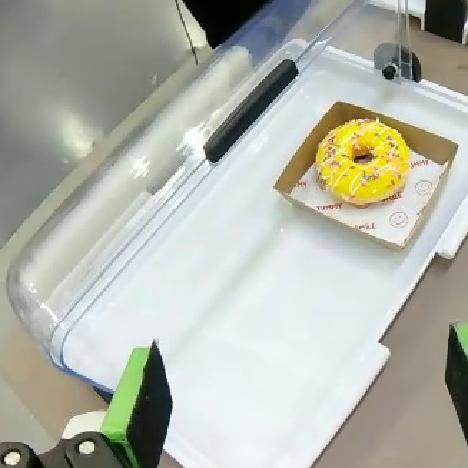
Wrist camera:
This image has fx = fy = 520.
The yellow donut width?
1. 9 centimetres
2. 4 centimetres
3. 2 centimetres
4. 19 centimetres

1

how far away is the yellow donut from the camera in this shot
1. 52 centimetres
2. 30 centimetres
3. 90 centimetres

1

